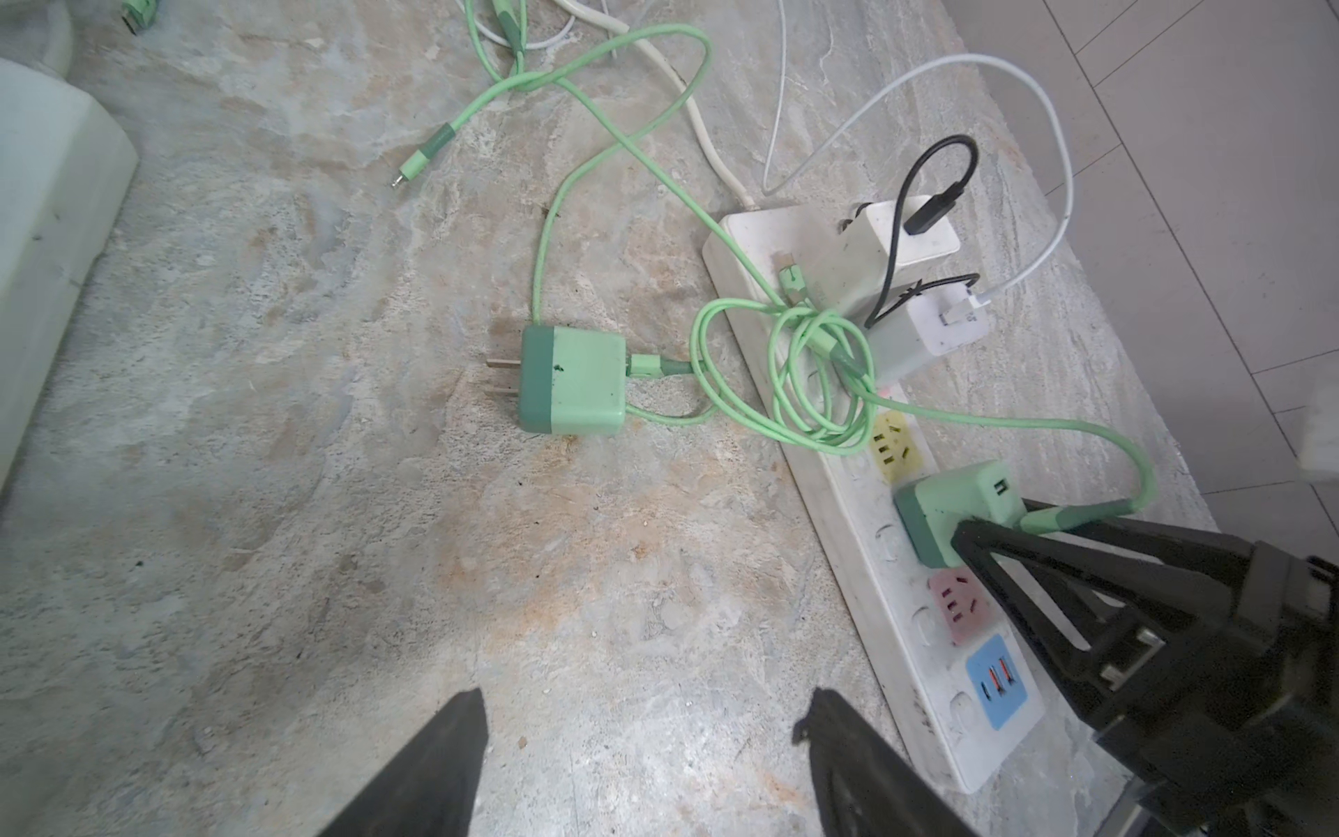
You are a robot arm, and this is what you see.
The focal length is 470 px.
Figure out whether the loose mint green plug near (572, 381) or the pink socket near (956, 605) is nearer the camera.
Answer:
The loose mint green plug
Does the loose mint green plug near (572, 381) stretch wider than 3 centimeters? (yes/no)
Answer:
Yes
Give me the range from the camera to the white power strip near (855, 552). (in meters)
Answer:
0.248 meters
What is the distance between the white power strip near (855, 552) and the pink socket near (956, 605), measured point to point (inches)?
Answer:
2.8 inches
